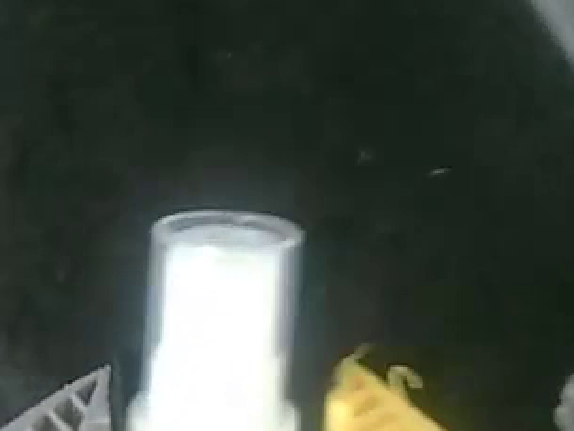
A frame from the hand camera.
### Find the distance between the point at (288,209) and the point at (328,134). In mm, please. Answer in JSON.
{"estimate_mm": 11}

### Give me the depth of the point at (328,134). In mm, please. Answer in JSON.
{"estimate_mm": 114}

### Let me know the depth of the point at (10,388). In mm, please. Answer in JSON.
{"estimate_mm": 118}

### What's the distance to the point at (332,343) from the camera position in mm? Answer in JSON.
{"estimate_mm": 120}

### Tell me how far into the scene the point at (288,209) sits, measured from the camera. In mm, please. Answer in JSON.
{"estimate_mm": 115}

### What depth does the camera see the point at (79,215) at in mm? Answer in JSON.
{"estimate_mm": 112}

